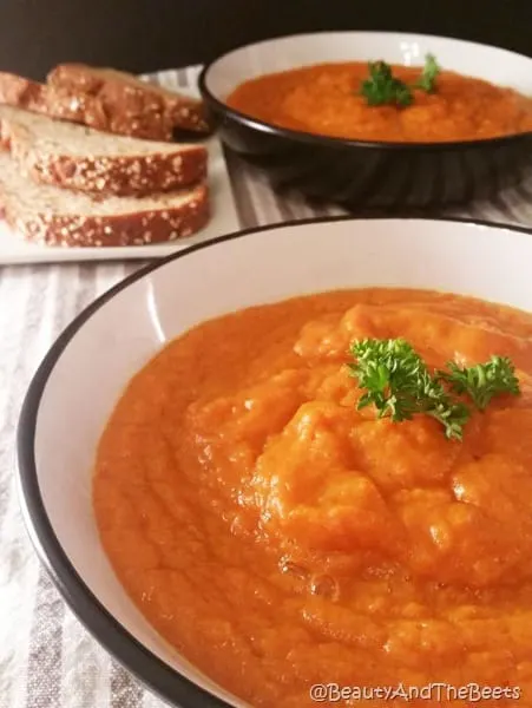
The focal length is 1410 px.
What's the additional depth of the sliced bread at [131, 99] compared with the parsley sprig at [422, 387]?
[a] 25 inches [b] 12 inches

b

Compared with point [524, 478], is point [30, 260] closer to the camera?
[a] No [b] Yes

a

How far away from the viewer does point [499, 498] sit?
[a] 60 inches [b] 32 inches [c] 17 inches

c

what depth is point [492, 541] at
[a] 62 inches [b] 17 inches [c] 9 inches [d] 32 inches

b

